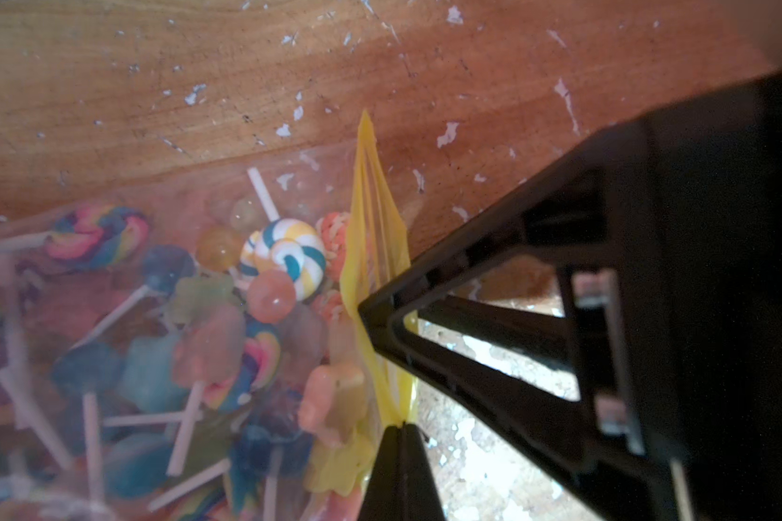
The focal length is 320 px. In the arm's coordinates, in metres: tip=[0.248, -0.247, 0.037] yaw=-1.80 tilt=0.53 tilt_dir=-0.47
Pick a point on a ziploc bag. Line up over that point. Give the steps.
Ziploc bag: pixel (148, 313)
Spot straight below the gripper: (388, 408)
Offset right in the picture ≈ -0.080 m
Offset up in the picture ≈ 0.035 m
Picture right, in the arm's axes = (cos(yaw), sin(yaw)) = (cos(-1.80), sin(-1.80)) = (-0.227, -0.974)
Picture up, in the arm's axes = (-sin(yaw), cos(yaw)) = (0.974, -0.227)
Move = offset right × picture right + offset up × picture up = -0.080 × (-0.227, -0.974) + 0.035 × (0.974, -0.227) = (0.052, 0.070) m
New position = tip + move = (0.248, -0.247) + (0.052, 0.070) = (0.300, -0.177) m
Distance to move = √(0.052² + 0.070²) = 0.087 m
Lined up to begin with (within 0.02 m)? 0.087 ≥ 0.02, so no
